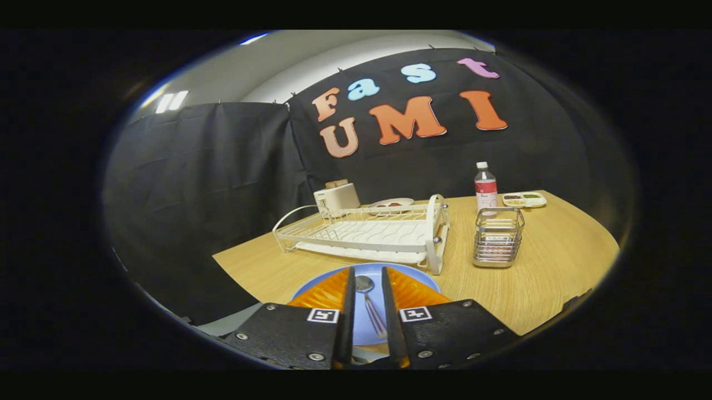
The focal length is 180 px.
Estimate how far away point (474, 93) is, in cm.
54.7
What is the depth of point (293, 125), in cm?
117.3
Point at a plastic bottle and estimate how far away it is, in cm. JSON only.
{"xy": [485, 189], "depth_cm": 42.9}
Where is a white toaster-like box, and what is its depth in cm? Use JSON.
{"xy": [336, 197], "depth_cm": 78.6}
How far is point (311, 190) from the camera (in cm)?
125.3
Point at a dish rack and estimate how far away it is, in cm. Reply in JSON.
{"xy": [367, 233], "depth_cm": 55.9}
